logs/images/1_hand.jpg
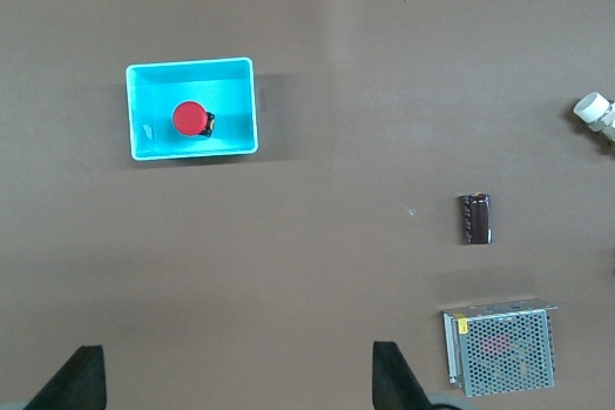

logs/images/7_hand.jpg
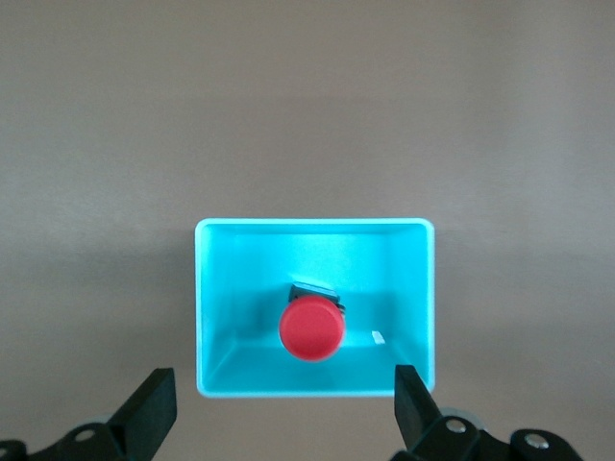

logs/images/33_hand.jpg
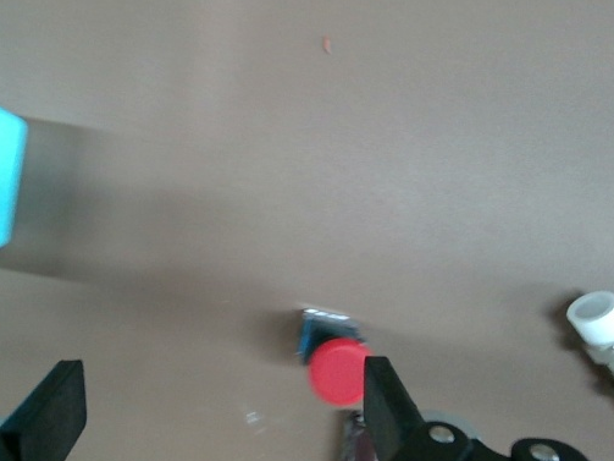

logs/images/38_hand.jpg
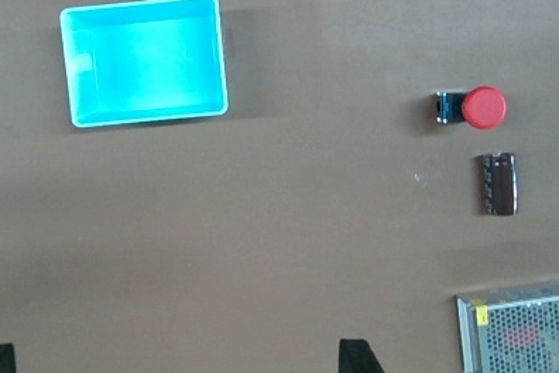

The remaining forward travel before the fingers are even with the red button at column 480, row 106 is 32.3 cm.
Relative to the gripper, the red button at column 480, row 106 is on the right.
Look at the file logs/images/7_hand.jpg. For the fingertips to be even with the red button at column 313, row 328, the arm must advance 5.3 cm.
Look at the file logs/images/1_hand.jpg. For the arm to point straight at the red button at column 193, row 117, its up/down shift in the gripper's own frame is 10.5 cm up.
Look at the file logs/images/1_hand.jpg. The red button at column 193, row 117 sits 50.6 cm from the camera.
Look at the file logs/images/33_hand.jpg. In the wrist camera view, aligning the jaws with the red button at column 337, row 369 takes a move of 5.6 cm right and 4.8 cm down.
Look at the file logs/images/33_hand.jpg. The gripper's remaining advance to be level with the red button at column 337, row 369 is 9.8 cm.
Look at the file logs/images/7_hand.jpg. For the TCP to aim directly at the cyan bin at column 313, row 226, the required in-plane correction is 1.2 cm right and 6.0 cm up.
